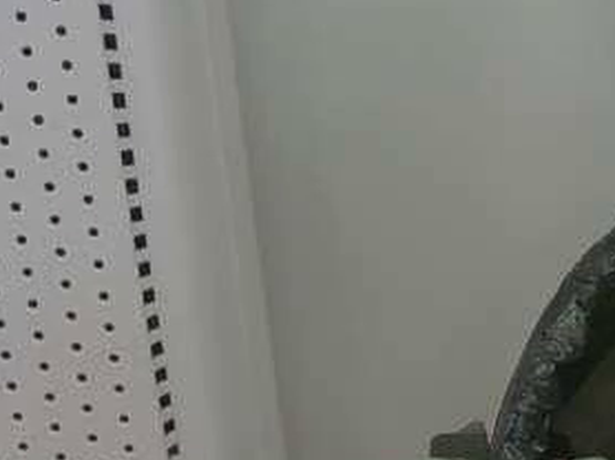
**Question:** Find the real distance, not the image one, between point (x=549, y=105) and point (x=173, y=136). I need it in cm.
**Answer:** 58.9 cm.

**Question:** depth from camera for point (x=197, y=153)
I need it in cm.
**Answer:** 44.1 cm.

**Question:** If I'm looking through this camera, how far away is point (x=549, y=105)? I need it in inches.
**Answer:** 36.1 in.

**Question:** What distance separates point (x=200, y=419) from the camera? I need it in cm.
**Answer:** 45.9 cm.

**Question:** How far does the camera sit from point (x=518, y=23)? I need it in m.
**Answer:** 0.907 m.

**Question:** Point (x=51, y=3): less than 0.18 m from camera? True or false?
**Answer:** False.

